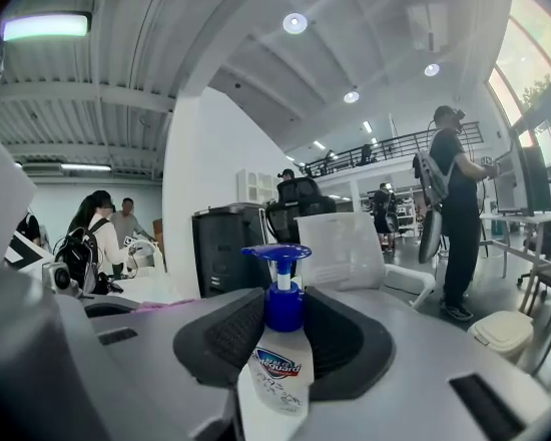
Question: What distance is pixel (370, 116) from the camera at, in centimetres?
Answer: roughly 393.8 cm

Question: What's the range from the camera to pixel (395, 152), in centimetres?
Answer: roughly 364.7 cm

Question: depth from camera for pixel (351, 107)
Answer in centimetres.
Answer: roughly 415.7 cm

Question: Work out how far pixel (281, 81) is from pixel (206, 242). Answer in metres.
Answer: roughly 5.131 m

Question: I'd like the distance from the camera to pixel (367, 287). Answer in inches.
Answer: roughly 28.4 in

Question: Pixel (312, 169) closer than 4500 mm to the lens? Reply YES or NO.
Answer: NO

